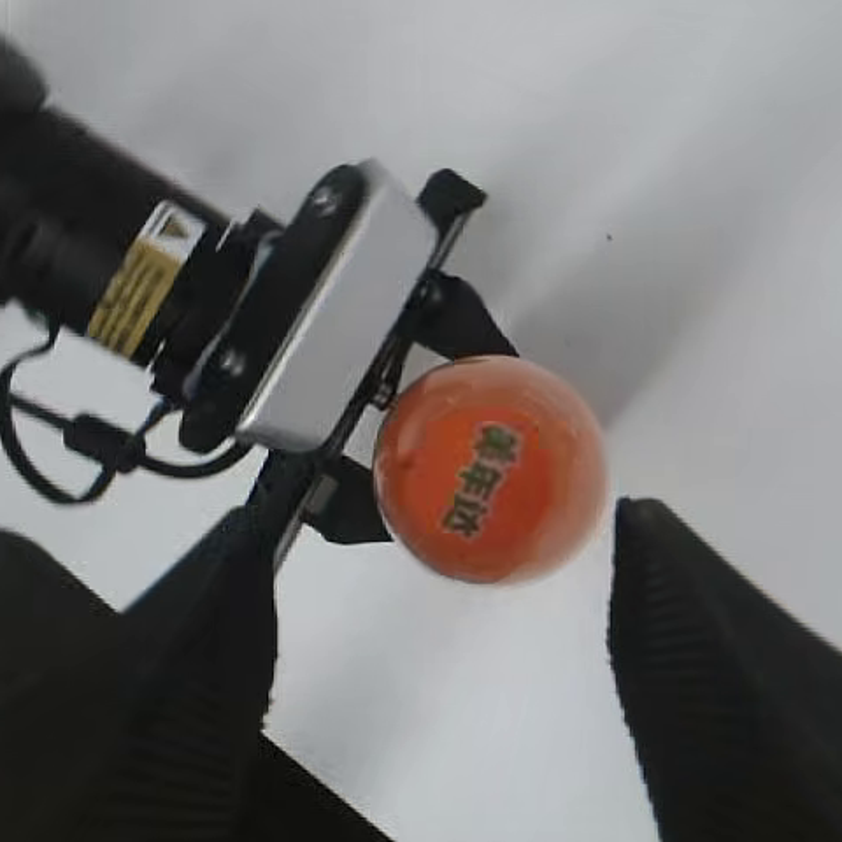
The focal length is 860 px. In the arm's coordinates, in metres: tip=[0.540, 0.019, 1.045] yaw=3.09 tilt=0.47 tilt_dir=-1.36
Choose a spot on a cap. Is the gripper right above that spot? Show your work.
Cap: pixel (490, 467)
Spot straight below the gripper: (475, 527)
Offset right in the picture ≈ 0.002 m
Offset up in the picture ≈ 0.012 m
Picture right, in the arm's axes = (cos(yaw), sin(yaw)) = (cos(3.09), sin(3.09)) = (-0.999, 0.052)
Picture up, in the arm's axes = (-sin(yaw), cos(yaw)) = (-0.052, -0.999)
Move = offset right * picture right + offset up * picture up = 0.002 * (-0.999, 0.052) + 0.012 * (-0.052, -0.999) = (-0.003, -0.012) m
New position = tip + move = (0.540, 0.019) + (-0.003, -0.012) = (0.537, 0.007) m
Distance to move = sqrt((-0.003)^2 + (-0.012)^2) = 0.012 m
Lined up (within 0.02 m)? 0.012 < 0.02, so yes
